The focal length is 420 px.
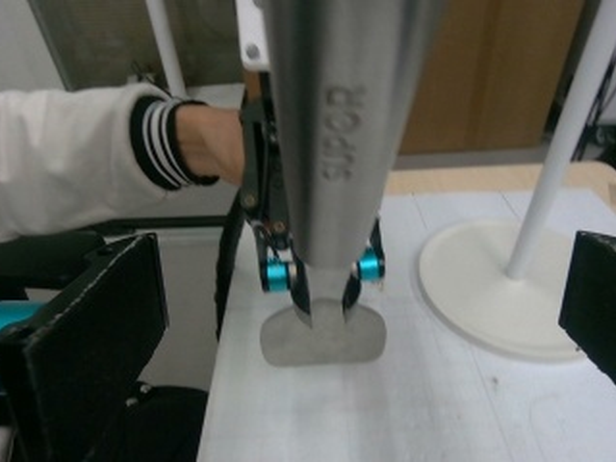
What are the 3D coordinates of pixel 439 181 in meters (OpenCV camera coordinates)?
(0.209, -0.078, 0.657)

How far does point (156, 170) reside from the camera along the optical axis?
318 millimetres

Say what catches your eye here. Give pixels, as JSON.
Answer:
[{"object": "handle", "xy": [343, 124]}]

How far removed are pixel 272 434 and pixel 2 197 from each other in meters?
0.298

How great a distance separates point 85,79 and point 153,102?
2.401 meters

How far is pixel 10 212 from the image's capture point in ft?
1.180

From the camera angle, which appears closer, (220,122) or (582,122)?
(220,122)

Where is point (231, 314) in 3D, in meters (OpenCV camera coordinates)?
(-0.082, 0.090, 0.453)

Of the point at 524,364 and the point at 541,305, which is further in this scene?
the point at 541,305

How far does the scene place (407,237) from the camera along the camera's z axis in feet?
1.750

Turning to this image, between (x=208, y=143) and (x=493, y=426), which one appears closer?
(x=208, y=143)

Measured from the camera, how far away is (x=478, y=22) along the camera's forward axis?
5.413 ft

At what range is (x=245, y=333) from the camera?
43.2 cm

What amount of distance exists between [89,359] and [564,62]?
2.307 m

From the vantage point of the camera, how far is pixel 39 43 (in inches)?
84.12

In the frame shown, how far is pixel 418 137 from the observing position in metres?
1.928

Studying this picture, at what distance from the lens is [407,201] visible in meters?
0.596

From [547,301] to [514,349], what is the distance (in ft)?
0.255
